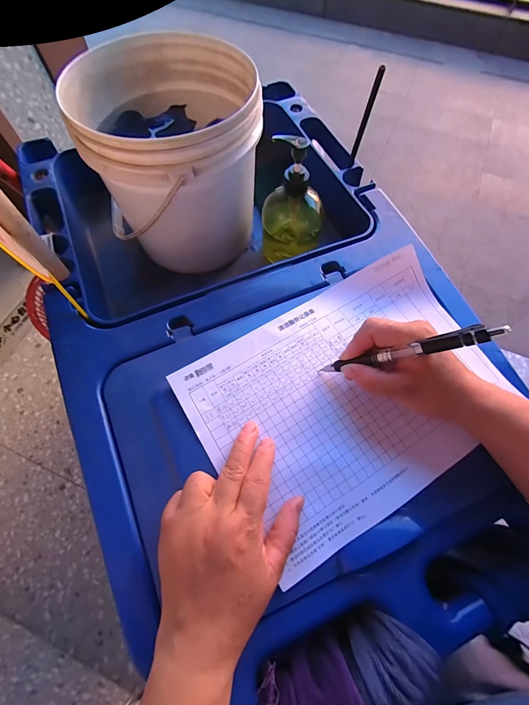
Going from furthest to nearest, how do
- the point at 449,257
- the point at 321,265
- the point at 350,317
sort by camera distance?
the point at 449,257 > the point at 321,265 > the point at 350,317

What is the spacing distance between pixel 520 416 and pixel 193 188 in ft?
1.192

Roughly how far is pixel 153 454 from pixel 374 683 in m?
0.257

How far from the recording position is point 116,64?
0.371 metres

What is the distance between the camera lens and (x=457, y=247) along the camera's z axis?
1.625m

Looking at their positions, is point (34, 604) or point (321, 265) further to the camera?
point (34, 604)

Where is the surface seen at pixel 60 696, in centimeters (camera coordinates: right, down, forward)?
(-53.6, 90.2, 81.0)

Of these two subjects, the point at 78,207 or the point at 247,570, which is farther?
the point at 78,207

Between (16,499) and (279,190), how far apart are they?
1.349m

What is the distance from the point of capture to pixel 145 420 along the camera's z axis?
302mm

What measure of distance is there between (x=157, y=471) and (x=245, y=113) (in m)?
0.360

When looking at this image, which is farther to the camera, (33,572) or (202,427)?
(33,572)

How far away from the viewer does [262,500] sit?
0.238 metres

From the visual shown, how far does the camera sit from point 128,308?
438mm

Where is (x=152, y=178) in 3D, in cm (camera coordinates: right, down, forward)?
(-11.3, -17.5, 31.1)

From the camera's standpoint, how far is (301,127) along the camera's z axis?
492 millimetres

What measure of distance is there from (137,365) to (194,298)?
9.9cm

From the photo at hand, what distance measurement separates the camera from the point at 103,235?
1.643ft

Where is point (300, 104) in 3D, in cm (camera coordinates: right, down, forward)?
(6.0, -41.4, 51.7)

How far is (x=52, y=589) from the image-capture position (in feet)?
3.378

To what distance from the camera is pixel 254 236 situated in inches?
20.12

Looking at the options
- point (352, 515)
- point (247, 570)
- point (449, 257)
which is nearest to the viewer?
point (247, 570)

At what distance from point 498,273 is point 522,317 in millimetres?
321
